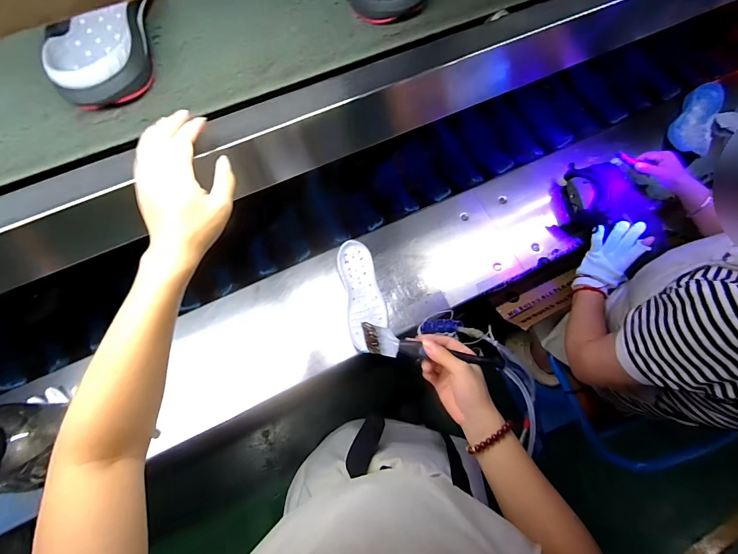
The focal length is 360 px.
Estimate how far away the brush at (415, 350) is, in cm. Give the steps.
Edge pixels: (362, 328), (503, 368)
Real size across the view: about 18.2 cm
Size in pixels = sqrt((503 - 362)^2 + (368 - 328)^2) = 147 px
Depth = focal length * real size / size in pixels = 360 * 18.2 / 147 = 44.6 cm
